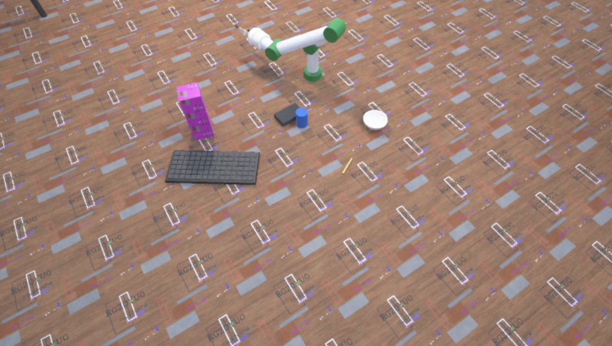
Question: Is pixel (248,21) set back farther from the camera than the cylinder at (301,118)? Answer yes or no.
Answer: Yes

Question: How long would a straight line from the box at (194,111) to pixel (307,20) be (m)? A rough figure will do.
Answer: Around 0.8 m

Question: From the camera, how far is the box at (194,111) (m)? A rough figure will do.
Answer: Around 1.2 m

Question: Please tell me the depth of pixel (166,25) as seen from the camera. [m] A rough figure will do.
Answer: Around 1.7 m

